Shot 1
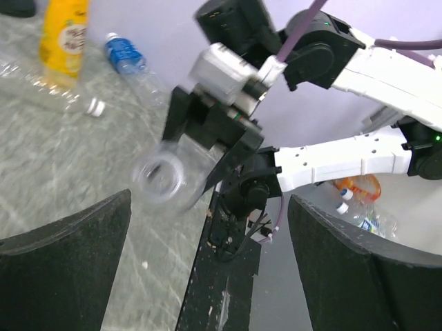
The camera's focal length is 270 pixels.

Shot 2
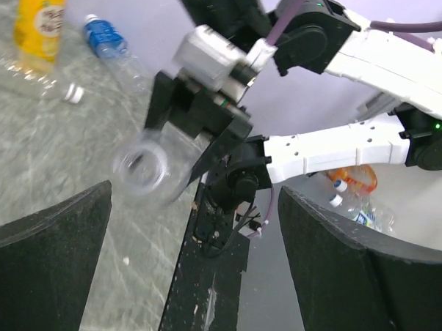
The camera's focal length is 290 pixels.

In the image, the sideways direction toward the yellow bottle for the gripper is left.
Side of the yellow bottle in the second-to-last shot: left.
